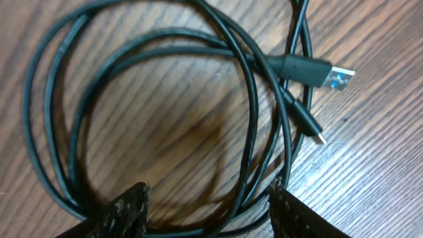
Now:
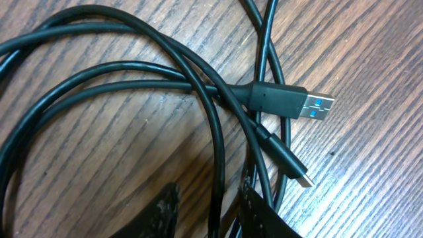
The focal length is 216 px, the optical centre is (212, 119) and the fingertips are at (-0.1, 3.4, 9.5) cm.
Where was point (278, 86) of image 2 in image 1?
[307, 59]
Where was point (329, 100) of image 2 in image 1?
[349, 75]
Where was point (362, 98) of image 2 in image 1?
[380, 73]
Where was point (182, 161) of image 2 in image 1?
[219, 117]
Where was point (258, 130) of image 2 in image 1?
[285, 95]
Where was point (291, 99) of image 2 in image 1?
[317, 71]
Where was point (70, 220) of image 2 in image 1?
[127, 157]
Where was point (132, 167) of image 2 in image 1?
[177, 119]
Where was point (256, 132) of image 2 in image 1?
[284, 97]
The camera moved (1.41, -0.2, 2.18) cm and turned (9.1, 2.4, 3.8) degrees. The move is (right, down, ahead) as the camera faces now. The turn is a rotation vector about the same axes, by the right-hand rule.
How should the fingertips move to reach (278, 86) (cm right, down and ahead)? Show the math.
Match in image 1: (307, 59)
Lens distortion: small
With the camera's turn undone = (307, 59) rotated by (-9.1, -2.4, -3.8) degrees = (291, 90)
Disparity in x = 291 - 278 = 13 px
Pixels from centre = 291 - 212 = 79 px
Depth = (focal length * move right - pixels from centre * move ahead) / disparity = (216 * 1.41 - 79 * 2.18) / 13 = (304.56 - 172.22) / 13 = 132.34 / 13 = 10.2 cm
Right of the camera = (x - centre x) * depth / focal length = (278 - 212) * 10.2 / 216 = 3.1 cm
Down from the camera = (y - centre y) * depth / focal length = (86 - 119) * 10.2 / 216 = -1.6 cm
Offset = (right, down, depth) - fingertips = (3.1, -1.6, 10.2) - (-0.1, 3.4, 9.5) = (3.2, -5.0, 0.7) cm
Between the fingers? no
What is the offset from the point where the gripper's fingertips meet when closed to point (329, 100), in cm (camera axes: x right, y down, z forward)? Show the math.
Match in image 1: (349, 75)
Lens distortion: small
With the camera's turn undone = (349, 75) rotated by (-9.1, -2.4, -3.8) degrees = (332, 102)
Disparity in x = 332 - 329 = 3 px, too small to triangulate
Depth by eye: about 9.5 cm
Right of the camera = (x - centre x) * depth / focal length = (329 - 212) * 9.5 / 216 = 5.1 cm
Down from the camera = (y - centre y) * depth / focal length = (100 - 119) * 9.5 / 216 = -0.8 cm
Offset = (right, down, depth) - fingertips = (5.1, -0.8, 9.5) - (-0.1, 3.4, 9.5) = (5.2, -4.2, 0.0) cm
Between the fingers? no
